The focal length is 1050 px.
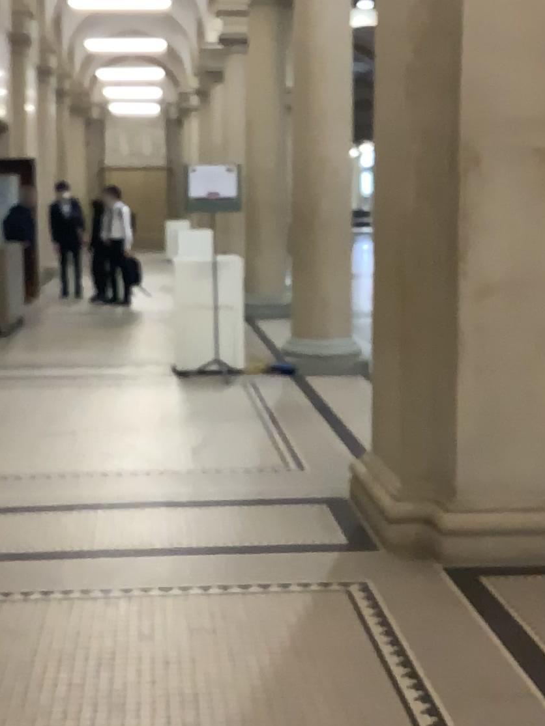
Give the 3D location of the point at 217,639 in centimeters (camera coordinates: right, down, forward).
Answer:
(-19, 96, 371)

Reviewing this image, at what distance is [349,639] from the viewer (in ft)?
12.3

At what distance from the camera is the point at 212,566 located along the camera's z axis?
4400 millimetres

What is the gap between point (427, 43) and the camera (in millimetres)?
4452

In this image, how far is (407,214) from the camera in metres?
4.61

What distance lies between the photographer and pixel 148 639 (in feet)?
12.1

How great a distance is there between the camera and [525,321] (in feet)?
14.6

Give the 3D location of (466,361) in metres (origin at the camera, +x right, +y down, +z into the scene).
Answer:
(0.82, -0.01, 4.52)

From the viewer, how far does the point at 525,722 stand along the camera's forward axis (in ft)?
10.5

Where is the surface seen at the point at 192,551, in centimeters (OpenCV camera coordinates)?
(-34, 81, 456)

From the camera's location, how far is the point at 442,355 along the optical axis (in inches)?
183

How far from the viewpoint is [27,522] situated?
190 inches
